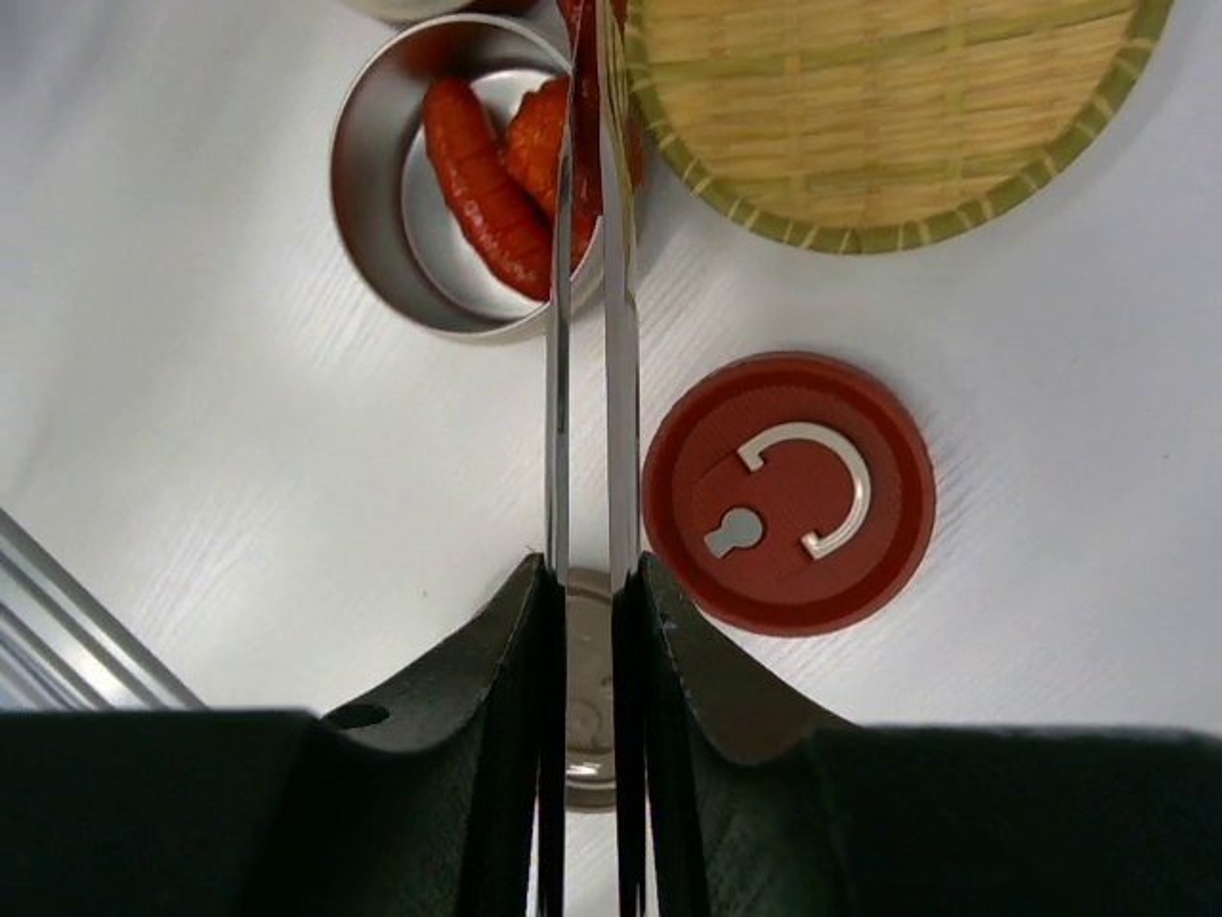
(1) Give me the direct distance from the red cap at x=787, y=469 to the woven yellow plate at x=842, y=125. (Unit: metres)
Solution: Around 0.128 metres, point to point.
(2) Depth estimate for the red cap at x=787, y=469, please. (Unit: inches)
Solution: The red cap at x=787, y=469 sits about 11.6 inches away.
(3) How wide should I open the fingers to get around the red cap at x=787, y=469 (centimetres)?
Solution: Looks like 11.2 centimetres.
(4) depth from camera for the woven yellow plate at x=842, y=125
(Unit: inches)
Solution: About 10.6 inches from the camera.
